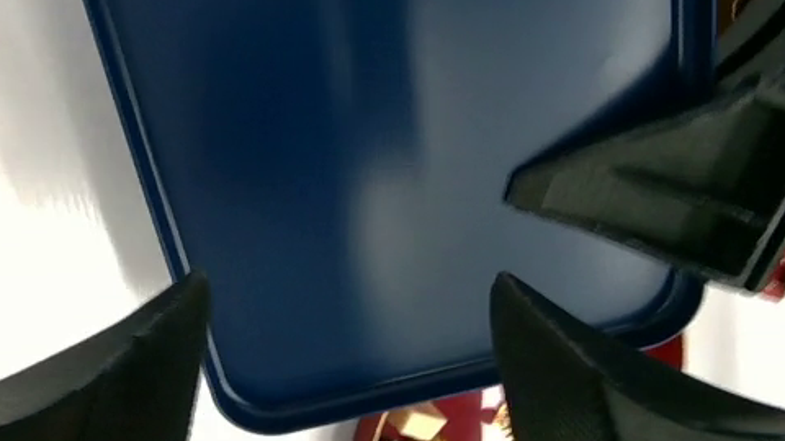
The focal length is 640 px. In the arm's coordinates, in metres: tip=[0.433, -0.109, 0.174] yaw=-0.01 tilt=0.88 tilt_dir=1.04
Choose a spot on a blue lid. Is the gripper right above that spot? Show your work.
Blue lid: pixel (345, 36)
Going straight down, the gripper lands at: (225, 230)
Gap right in the image ≈ 0.033 m
Gap up in the image ≈ 0.064 m
Image right, in the arm's axes = (cos(yaw), sin(yaw)) = (cos(-0.01), sin(-0.01)) = (1.000, -0.010)
Image up, in the arm's axes = (-sin(yaw), cos(yaw)) = (0.010, 1.000)
Move = gap right × image right + gap up × image up = 0.033 × (1.000, -0.010) + 0.064 × (0.010, 1.000) = (0.034, 0.064) m
Goal = tip + move = (0.433, -0.109) + (0.034, 0.064) = (0.467, -0.045) m
Distance to move = √(0.034² + 0.064²) = 0.072 m
Lined up (within 0.02 m)? 0.072 ≥ 0.02, so no
